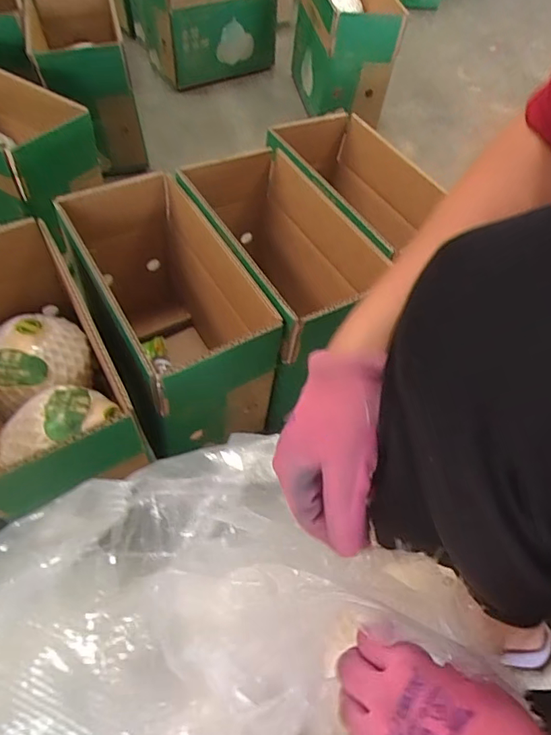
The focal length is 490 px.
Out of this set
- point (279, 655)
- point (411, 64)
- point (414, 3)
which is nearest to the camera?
point (279, 655)

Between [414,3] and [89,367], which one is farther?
[414,3]

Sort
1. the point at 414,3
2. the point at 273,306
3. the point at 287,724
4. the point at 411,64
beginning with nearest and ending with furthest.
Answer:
the point at 287,724 < the point at 273,306 < the point at 411,64 < the point at 414,3

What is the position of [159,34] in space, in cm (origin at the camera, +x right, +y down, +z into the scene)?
(-24.1, -69.3, 102.6)

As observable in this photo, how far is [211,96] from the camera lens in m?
1.094

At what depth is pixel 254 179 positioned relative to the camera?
25.68 inches

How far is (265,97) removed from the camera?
116.5cm

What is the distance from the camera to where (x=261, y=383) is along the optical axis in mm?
541

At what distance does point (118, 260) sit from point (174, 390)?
11.18 inches

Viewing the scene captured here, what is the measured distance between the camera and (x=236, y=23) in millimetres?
1047

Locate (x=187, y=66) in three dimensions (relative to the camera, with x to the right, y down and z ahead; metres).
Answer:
(-0.189, -0.647, 1.059)

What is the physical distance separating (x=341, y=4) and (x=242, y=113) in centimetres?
29.3

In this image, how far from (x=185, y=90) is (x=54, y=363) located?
0.809 meters

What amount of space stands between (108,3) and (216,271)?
0.608m

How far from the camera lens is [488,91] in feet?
3.894

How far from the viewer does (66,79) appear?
0.778m

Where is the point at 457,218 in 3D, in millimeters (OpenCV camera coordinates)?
(118, -96, 318)

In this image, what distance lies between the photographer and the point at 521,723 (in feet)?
0.827

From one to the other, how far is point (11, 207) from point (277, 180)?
1.164 feet

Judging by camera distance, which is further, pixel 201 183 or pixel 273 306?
pixel 201 183

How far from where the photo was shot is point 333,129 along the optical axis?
69.0 cm

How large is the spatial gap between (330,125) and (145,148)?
0.391 metres

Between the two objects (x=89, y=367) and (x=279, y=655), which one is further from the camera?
(x=89, y=367)
